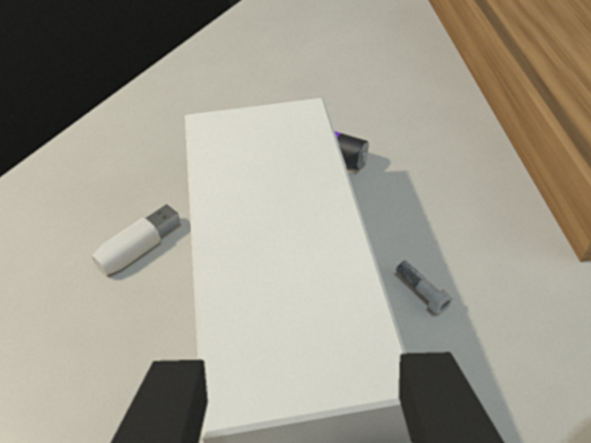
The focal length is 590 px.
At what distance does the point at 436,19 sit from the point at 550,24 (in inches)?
2.63

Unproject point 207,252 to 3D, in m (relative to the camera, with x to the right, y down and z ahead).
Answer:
(-0.028, 0.010, 0.187)

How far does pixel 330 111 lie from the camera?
306mm

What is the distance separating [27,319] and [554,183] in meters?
0.218

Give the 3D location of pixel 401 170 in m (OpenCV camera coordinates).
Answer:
(0.049, -0.024, 0.273)

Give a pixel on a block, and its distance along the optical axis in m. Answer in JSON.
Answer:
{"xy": [287, 301], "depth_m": 0.174}

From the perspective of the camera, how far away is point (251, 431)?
0.149 metres

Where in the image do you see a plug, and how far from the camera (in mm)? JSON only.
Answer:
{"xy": [135, 240], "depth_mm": 237}

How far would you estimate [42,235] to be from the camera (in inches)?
10.01

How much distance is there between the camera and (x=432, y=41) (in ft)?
1.141

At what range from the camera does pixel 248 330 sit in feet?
0.549

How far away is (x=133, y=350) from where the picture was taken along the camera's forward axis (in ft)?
0.703

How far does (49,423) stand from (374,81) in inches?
8.97

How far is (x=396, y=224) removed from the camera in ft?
0.823

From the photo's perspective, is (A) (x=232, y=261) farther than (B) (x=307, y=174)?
No

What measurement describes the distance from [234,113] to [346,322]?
0.106 metres

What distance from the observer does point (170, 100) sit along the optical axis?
1.042ft

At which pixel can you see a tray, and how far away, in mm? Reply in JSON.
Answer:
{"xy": [582, 75], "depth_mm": 314}

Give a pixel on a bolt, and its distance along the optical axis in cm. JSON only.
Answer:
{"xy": [425, 287], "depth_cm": 21.9}
